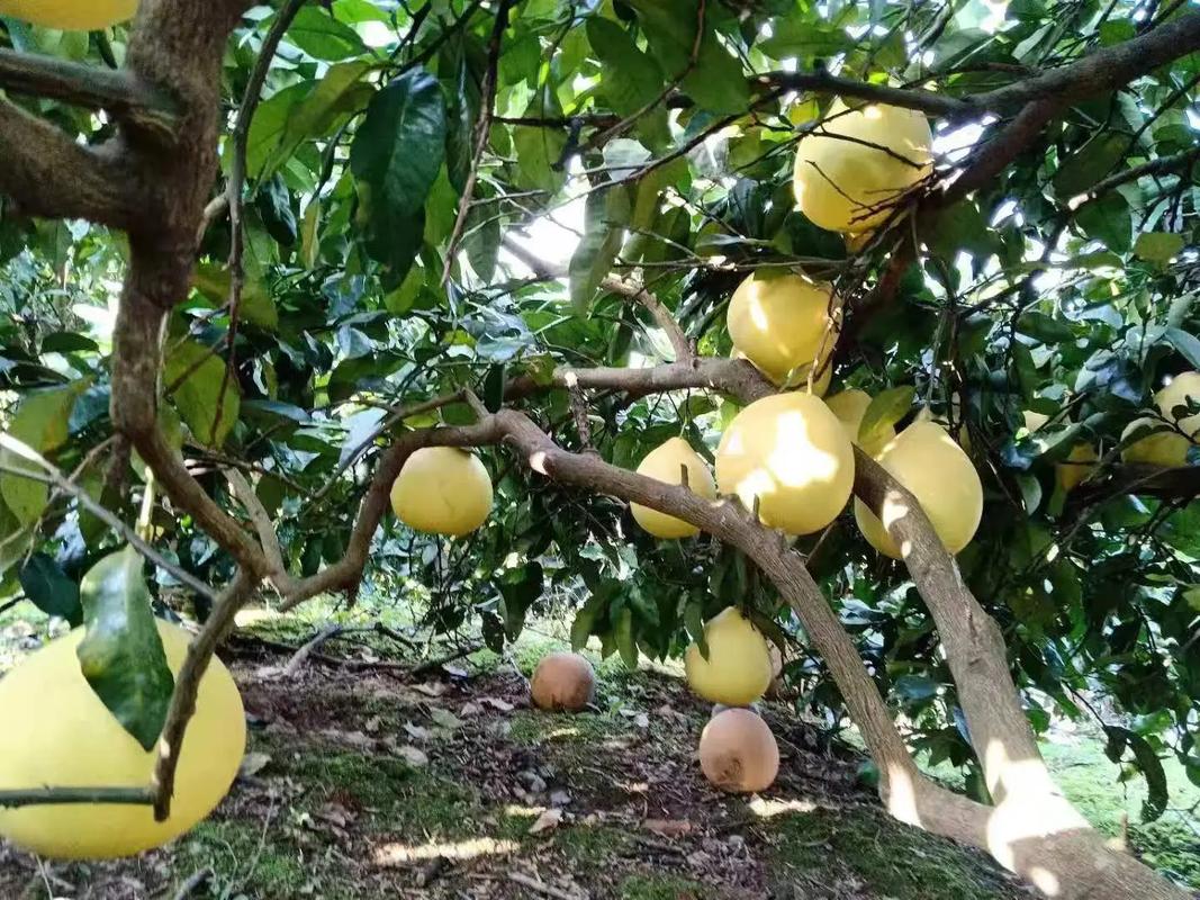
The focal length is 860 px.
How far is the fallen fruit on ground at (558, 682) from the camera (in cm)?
292.0
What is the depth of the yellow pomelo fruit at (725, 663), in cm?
209.8
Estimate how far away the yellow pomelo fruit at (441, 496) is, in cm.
179.7
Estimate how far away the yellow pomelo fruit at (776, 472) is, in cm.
112.5
